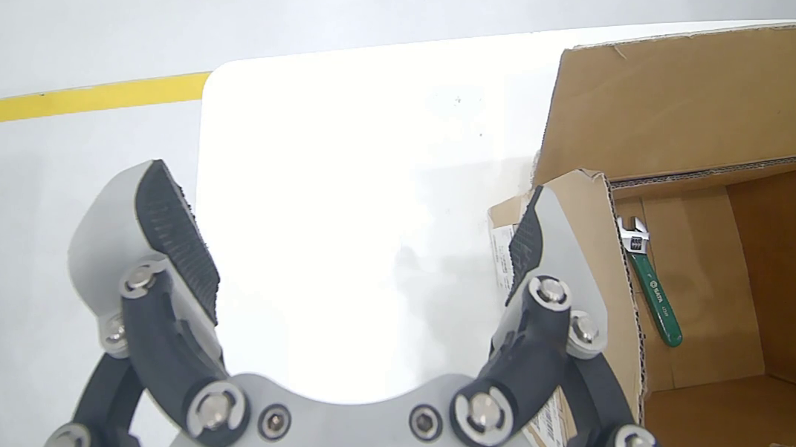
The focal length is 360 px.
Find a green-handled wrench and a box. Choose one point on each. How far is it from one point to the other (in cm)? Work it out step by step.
Green-handled wrench: pixel (636, 238), depth ≈ 40.2 cm
Box: pixel (715, 137), depth ≈ 24.9 cm
Difference in the image plane ≈ 11.9 cm
Depth difference = 40.2 − 24.9 = 15.3 cm
Straight-line distance = √(difference in the image plane² + depth difference²) = √(11.9² + 15.3²) = 19.4 cm
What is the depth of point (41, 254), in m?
1.220
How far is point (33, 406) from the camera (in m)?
1.113
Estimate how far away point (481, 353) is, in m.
0.413
